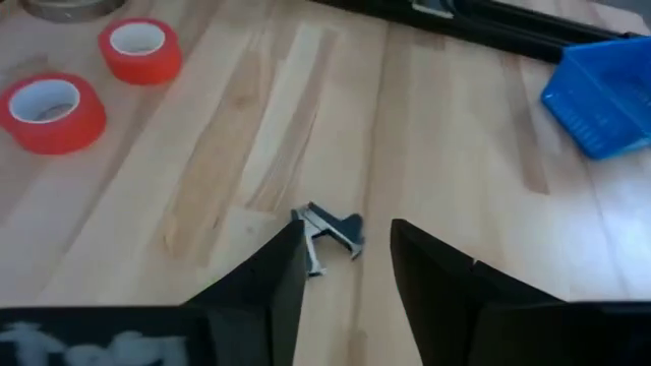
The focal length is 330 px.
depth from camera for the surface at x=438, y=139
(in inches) 11.8
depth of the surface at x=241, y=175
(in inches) 9.9
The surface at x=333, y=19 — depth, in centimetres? 36.8
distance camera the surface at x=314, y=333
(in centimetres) 20.2
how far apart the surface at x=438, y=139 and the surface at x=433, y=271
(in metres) 0.246
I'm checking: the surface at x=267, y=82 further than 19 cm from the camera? Yep
